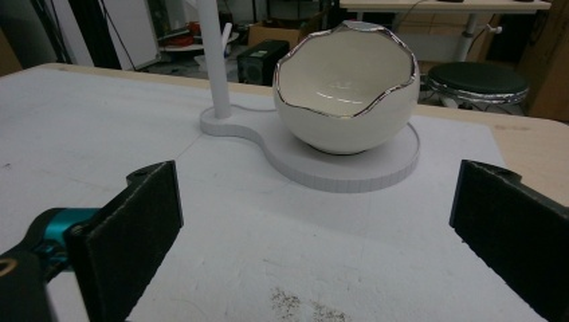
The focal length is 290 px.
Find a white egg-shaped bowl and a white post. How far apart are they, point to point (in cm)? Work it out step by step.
White egg-shaped bowl: at (346, 82), depth ≈ 31.5 cm
White post: at (220, 93), depth ≈ 33.7 cm
Difference in the image plane ≈ 14.1 cm
Depth difference = 33.7 - 31.5 = 2.2 cm
Total distance = √(difference in the image plane² + depth difference²) = √(14.1² + 2.2²) = 14.3 cm
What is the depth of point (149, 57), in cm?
253.0
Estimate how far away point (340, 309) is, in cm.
17.6
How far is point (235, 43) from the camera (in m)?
3.021
